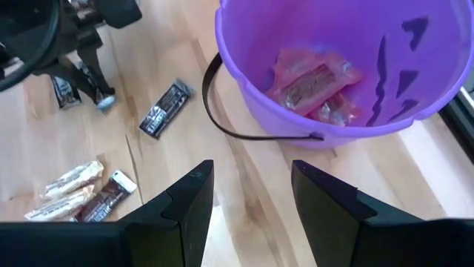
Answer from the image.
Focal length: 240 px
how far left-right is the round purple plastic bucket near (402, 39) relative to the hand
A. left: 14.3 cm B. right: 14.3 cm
B

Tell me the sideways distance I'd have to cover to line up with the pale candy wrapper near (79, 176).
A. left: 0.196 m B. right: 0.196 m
A

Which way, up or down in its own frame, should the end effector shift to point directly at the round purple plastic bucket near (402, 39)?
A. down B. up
B

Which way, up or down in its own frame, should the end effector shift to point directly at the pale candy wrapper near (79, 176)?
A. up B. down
B

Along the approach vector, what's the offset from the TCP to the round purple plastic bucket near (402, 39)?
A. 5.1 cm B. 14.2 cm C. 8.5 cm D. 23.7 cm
B

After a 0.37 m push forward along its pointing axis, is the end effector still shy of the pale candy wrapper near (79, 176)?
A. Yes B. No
B

